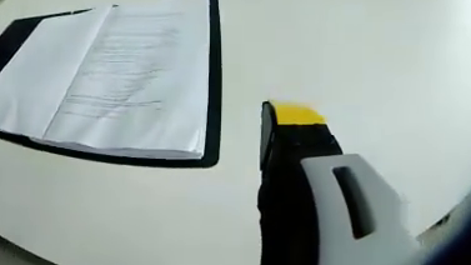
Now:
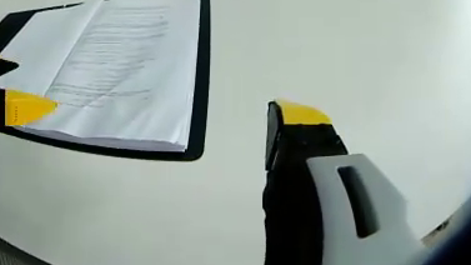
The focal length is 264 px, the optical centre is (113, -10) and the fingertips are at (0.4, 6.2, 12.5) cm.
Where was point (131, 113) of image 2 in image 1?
[148, 123]
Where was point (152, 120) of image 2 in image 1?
[168, 129]
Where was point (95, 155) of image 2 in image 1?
[111, 164]
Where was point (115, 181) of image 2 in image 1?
[130, 189]
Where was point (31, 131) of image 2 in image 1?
[47, 143]
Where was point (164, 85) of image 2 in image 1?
[178, 94]
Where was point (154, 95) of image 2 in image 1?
[169, 105]
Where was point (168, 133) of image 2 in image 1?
[184, 142]
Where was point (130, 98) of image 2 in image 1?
[146, 108]
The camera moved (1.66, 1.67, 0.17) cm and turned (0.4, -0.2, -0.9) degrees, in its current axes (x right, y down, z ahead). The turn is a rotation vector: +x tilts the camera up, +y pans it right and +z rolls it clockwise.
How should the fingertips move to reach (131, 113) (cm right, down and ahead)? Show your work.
Same point in image 1: (148, 123)
Lens distortion: too large to triangulate
Depth by eye ≈ 24.9 cm
Right of the camera ≈ 1.9 cm
Down from the camera ≈ 12.5 cm
Offset = (right, down, depth) - fingertips = (1.9, 12.5, 24.9) - (0.4, 6.2, 12.5) = (1.5, 6.3, 12.4) cm
Between the fingers? no
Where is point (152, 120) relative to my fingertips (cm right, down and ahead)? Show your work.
Same point in image 1: (168, 129)
Lens distortion: too large to triangulate
Depth by eye ≈ 23.2 cm
Right of the camera ≈ 3.8 cm
Down from the camera ≈ 12.5 cm
Offset = (right, down, depth) - fingertips = (3.8, 12.5, 23.2) - (0.4, 6.2, 12.5) = (3.4, 6.3, 10.7) cm
Between the fingers? no
